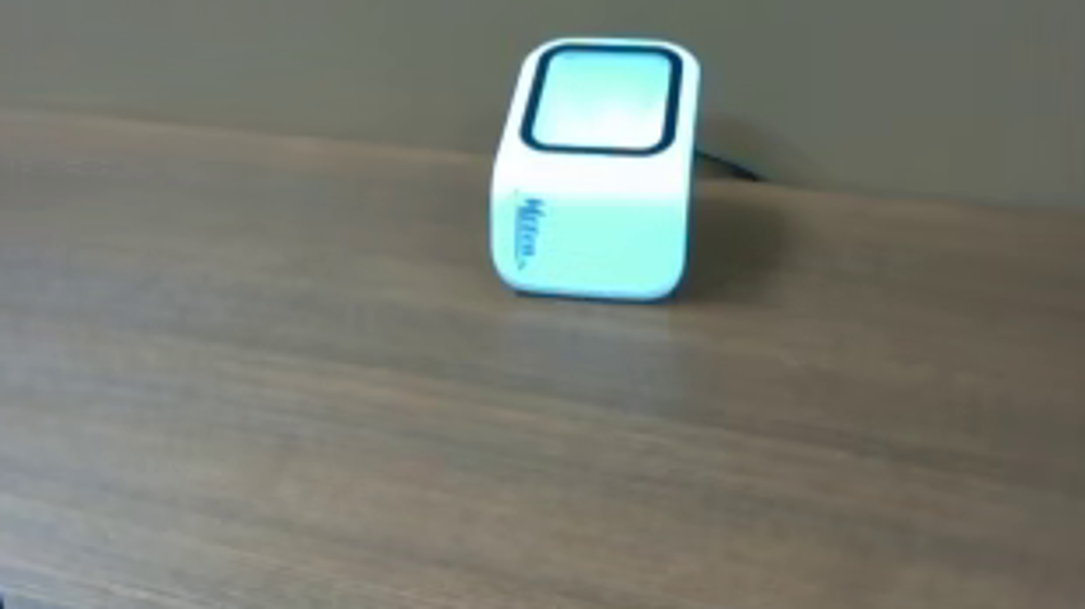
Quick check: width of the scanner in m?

0.090

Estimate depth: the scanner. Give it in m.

0.516

